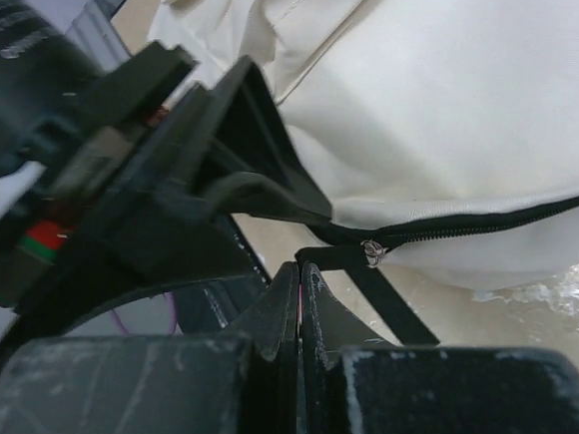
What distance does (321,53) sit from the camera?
28.9 cm

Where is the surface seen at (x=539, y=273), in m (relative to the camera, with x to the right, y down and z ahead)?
(0.177, 0.040, 0.268)

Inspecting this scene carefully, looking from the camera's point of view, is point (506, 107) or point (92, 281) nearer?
point (92, 281)

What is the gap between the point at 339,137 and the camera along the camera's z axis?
286mm

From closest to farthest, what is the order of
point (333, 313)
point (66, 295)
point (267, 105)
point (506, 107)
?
point (333, 313), point (66, 295), point (267, 105), point (506, 107)

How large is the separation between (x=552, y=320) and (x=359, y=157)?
181 mm

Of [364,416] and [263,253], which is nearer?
[364,416]

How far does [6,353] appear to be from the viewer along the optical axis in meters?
0.116

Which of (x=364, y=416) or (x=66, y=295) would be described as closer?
(x=364, y=416)

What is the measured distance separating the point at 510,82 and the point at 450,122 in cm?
4.2

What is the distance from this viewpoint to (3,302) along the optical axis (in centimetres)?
10.8

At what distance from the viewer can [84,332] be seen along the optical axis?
0.469 m

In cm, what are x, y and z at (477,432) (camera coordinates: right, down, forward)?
(1.4, 1.6, 2.8)

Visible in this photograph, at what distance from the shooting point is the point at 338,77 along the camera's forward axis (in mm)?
283

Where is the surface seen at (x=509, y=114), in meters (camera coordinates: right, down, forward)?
(0.136, -0.064, 0.237)

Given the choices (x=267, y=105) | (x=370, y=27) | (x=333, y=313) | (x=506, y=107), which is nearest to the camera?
(x=333, y=313)

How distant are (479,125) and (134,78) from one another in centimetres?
20.8

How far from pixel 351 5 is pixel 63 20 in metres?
0.482

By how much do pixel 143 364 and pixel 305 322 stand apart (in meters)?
0.058

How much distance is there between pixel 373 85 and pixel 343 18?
5.3 cm

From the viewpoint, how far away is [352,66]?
279 mm

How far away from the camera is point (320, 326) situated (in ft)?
0.273

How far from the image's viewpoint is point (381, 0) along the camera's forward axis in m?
0.273
